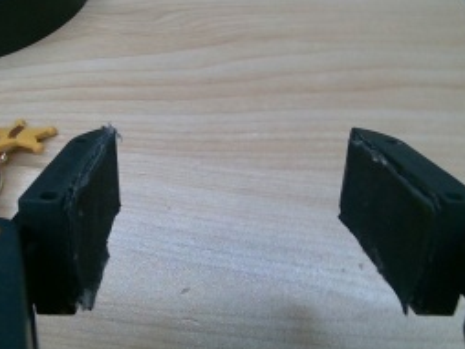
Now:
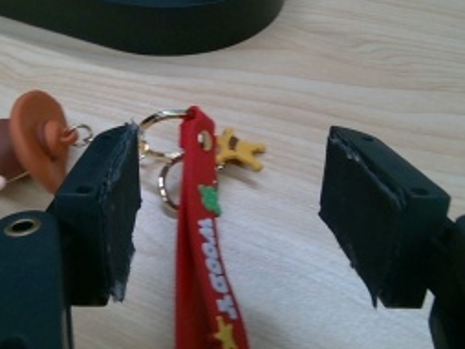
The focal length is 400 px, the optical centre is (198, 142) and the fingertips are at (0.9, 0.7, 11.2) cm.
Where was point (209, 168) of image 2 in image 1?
out of view
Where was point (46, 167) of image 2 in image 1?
out of view
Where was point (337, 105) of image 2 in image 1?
[134, 74]
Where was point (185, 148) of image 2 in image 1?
out of view
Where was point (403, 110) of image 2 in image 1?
[197, 66]
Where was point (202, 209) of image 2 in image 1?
out of view
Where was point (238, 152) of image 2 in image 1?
[18, 139]
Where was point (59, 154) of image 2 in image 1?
out of view
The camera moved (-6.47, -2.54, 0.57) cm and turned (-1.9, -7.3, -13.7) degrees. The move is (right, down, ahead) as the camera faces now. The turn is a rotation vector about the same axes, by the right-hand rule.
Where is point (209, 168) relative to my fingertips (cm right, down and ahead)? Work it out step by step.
Same point in image 1: out of view, so can't triangulate
Depth by eye ≈ 14.7 cm
Right of the camera = (x − centre x) × depth / focal length = (209 − 198) × 14.7 / 400 = 0.4 cm
Down from the camera = (y − centre y) × depth / focal length = (168 − 142) × 14.7 / 400 = 1.0 cm
From the fingertips = (right, down, depth) − fingertips = (0.4, 1.0, 14.7) − (0.9, 0.7, 11.2) = (-0.5, 0.3, 3.5) cm
Between the fingers? no
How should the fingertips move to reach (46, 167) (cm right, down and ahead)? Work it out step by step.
Same point in image 1: out of view, so can't triangulate
Depth by eye ≈ 14.1 cm
Right of the camera = (x − centre x) × depth / focal length = (46 − 198) × 14.1 / 400 = -5.4 cm
Down from the camera = (y − centre y) × depth / focal length = (167 − 142) × 14.1 / 400 = 0.9 cm
From the fingertips = (right, down, depth) − fingertips = (-5.4, 0.9, 14.1) − (0.9, 0.7, 11.2) = (-6.3, 0.2, 2.9) cm
Between the fingers? no
